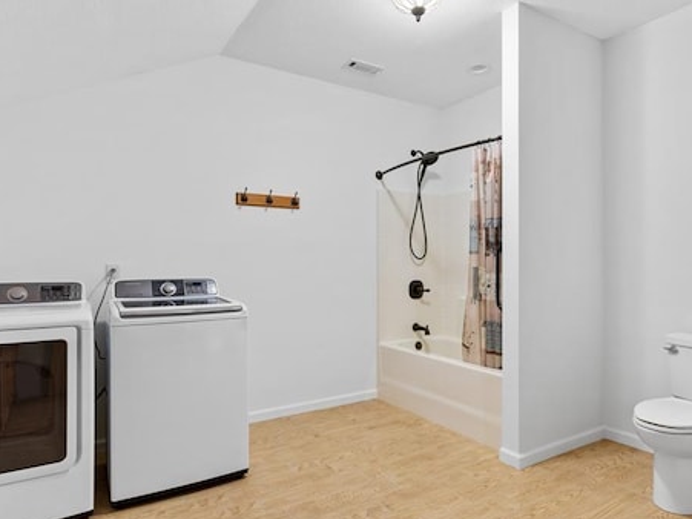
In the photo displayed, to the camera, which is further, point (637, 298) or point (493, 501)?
point (637, 298)

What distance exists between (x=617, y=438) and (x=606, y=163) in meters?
1.68

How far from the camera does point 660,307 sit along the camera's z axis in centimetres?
266

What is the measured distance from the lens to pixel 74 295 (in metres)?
2.44

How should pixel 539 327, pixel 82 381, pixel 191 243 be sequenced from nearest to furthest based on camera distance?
1. pixel 82 381
2. pixel 539 327
3. pixel 191 243

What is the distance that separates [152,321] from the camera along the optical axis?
223 cm

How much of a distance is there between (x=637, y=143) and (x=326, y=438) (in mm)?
2574

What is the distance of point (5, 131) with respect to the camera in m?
2.59

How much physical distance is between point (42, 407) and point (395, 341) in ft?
8.14

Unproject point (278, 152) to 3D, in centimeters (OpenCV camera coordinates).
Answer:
(-47, -75, 341)

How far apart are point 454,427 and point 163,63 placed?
287 centimetres

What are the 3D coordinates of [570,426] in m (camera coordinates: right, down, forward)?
(1.31, 0.97, 2.75)

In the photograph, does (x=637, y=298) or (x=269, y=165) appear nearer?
(x=637, y=298)

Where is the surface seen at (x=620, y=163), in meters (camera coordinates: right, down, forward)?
(1.66, -0.58, 2.86)

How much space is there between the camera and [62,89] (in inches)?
106

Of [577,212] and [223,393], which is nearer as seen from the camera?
[223,393]

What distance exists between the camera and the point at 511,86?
8.50 ft

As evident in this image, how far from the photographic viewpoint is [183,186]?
10.1ft

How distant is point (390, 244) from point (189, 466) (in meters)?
2.24

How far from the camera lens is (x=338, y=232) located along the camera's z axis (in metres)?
3.66

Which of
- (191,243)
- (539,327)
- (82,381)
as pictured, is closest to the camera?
(82,381)

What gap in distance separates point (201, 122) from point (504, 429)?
260 centimetres

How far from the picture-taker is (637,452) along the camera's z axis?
2.68 metres
